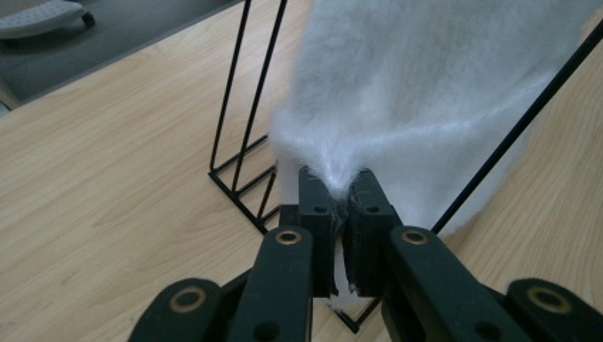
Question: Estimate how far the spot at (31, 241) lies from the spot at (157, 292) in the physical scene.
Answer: 109 mm

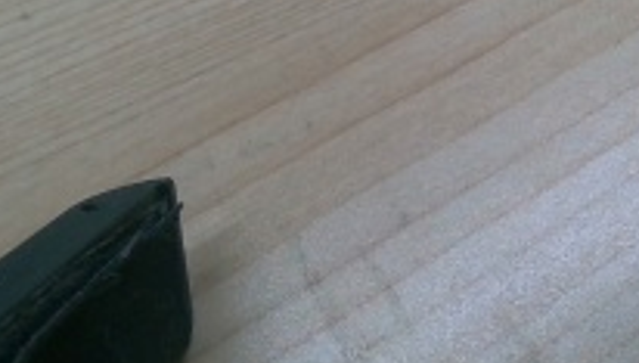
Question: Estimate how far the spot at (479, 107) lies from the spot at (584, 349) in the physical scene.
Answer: 43 mm

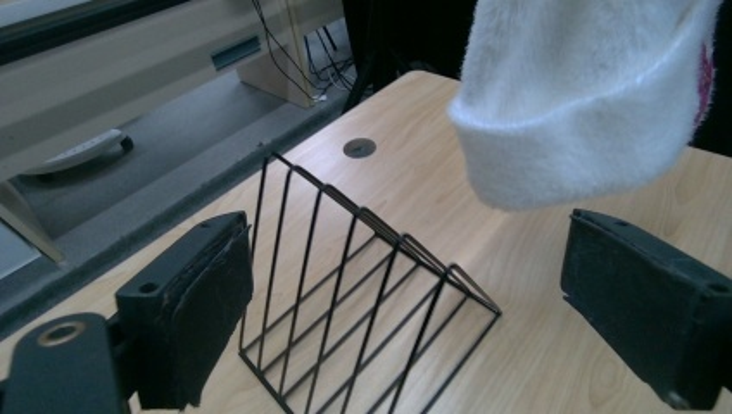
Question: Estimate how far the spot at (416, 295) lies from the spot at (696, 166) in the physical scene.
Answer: 398 mm

